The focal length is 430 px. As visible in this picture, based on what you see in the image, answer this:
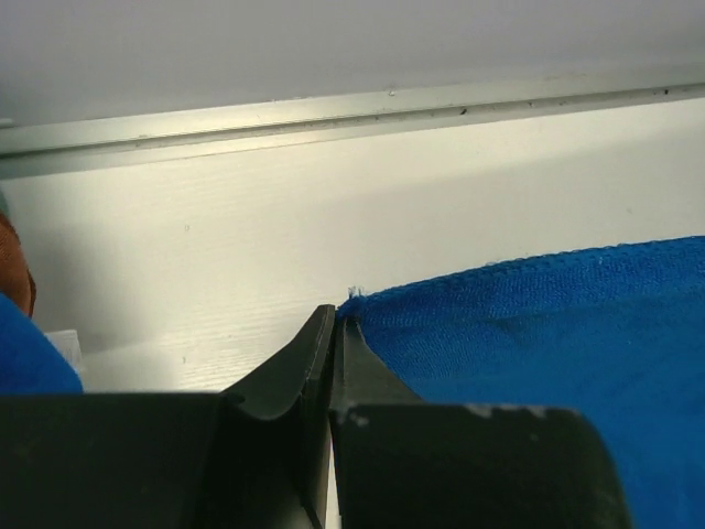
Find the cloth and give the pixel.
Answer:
(551,320)

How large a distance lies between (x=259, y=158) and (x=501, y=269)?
22.2 cm

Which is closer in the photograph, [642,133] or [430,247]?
[430,247]

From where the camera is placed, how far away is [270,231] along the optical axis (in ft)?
1.065

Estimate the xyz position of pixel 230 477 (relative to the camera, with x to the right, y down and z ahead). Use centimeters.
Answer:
(-1.1, 1.9, 4.0)

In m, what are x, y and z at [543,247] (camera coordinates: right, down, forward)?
(0.154, -0.018, 0.344)

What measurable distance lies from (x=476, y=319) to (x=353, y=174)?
0.192 meters

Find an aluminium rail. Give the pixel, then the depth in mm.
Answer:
(331, 110), 353 mm

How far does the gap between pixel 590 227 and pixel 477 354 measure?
0.225m

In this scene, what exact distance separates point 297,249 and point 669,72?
0.380 meters

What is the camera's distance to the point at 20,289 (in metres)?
0.225

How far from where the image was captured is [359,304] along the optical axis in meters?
0.152

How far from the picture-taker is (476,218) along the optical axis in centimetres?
34.3

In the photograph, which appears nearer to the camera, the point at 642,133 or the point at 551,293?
the point at 551,293

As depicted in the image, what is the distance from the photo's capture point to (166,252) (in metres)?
0.314

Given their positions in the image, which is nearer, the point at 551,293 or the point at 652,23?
the point at 551,293

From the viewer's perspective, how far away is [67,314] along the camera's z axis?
0.977 ft

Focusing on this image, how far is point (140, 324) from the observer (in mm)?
301

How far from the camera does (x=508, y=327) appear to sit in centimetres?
18.9
